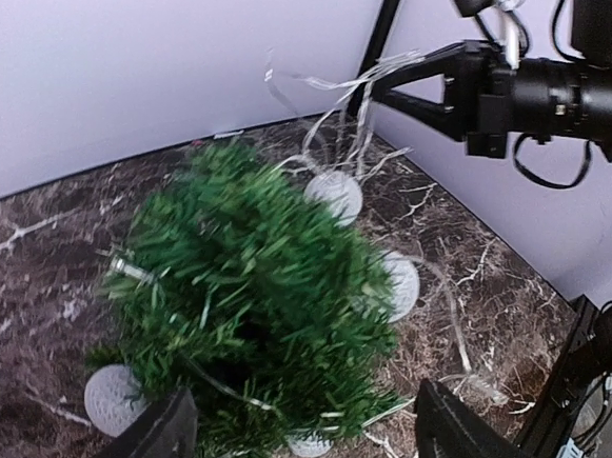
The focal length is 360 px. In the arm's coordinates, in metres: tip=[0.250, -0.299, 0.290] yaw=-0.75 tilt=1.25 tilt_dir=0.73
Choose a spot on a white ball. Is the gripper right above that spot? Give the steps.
White ball: at (113, 412)
Where the gripper would land: (261, 449)
Offset right in the picture ≈ -0.086 m
Offset up in the picture ≈ 0.018 m
Picture right, in the arm's axes = (cos(yaw), sin(yaw)) = (cos(-0.75), sin(-0.75)) = (0.732, -0.682)
Picture up, in the arm's axes = (-sin(yaw), cos(yaw)) = (0.682, 0.732)
Move = offset right * picture right + offset up * picture up = -0.086 * (0.732, -0.682) + 0.018 * (0.682, 0.732) = (-0.051, 0.072) m
Goal = tip + move = (0.250, -0.299) + (-0.051, 0.072) = (0.199, -0.227) m
Length of the move = sqrt((-0.051)^2 + 0.072^2) = 0.088 m
Lined up (within 0.02 m)? 0.088 >= 0.02, so no
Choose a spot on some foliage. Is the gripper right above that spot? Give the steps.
Foliage: at (244, 307)
Where the gripper would land: (261, 449)
Offset right in the picture ≈ -0.018 m
Offset up in the picture ≈ 0.047 m
Picture right, in the arm's axes = (cos(yaw), sin(yaw)) = (cos(-0.75), sin(-0.75)) = (0.732, -0.682)
Picture up, in the arm's axes = (-sin(yaw), cos(yaw)) = (0.682, 0.732)
Move = offset right * picture right + offset up * picture up = -0.018 * (0.732, -0.682) + 0.047 * (0.682, 0.732) = (0.019, 0.047) m
Goal = tip + move = (0.250, -0.299) + (0.019, 0.047) = (0.269, -0.252) m
Length of the move = sqrt(0.019^2 + 0.047^2) = 0.051 m
Lined up (within 0.02 m)? 0.051 >= 0.02, so no
